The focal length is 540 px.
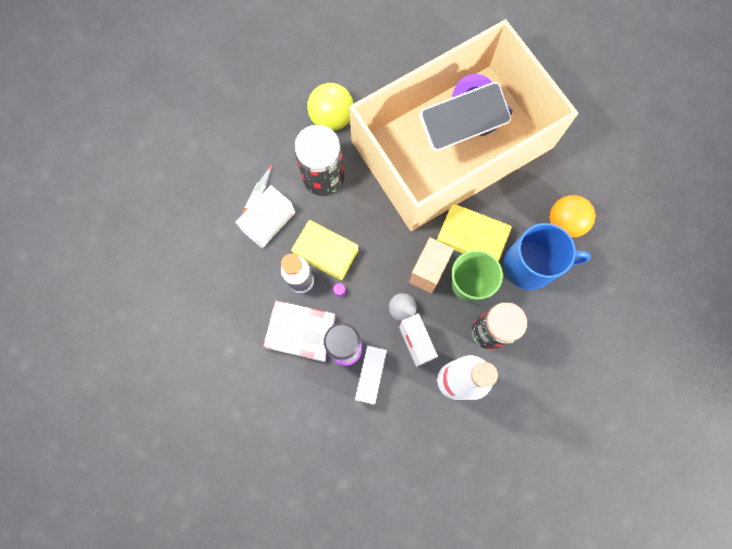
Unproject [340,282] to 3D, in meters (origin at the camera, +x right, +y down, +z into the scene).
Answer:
(-0.044, 0.014, 0.925)

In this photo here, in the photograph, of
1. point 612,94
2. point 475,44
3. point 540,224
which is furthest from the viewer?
point 612,94

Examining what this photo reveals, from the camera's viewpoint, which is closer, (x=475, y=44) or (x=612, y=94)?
(x=475, y=44)

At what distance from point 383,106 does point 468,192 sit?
0.669 ft

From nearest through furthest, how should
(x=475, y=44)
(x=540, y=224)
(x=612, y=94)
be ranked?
(x=540, y=224) → (x=475, y=44) → (x=612, y=94)

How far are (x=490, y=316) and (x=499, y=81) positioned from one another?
47.5 centimetres

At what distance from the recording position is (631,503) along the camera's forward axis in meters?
0.844

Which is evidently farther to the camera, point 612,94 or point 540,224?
point 612,94

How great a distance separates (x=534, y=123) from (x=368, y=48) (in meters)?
0.338

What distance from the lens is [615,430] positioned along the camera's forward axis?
2.849 ft

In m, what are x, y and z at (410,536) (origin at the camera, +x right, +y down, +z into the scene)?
(0.067, 0.402, 0.836)

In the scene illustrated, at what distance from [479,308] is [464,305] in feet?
0.085

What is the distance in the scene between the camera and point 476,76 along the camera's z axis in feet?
2.932

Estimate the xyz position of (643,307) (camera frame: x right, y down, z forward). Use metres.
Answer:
(0.460, 0.055, 0.912)

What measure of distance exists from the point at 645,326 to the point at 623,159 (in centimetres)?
29.6

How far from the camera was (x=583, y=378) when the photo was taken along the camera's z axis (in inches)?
34.91

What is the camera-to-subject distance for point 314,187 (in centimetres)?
92.2

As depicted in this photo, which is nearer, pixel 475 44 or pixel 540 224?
pixel 540 224

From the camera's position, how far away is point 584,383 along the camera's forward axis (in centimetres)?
88.5

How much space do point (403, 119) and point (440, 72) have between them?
0.106 m

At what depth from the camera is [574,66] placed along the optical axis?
101.2 centimetres

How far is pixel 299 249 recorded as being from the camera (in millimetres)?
900

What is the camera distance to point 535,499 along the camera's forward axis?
2.777 ft
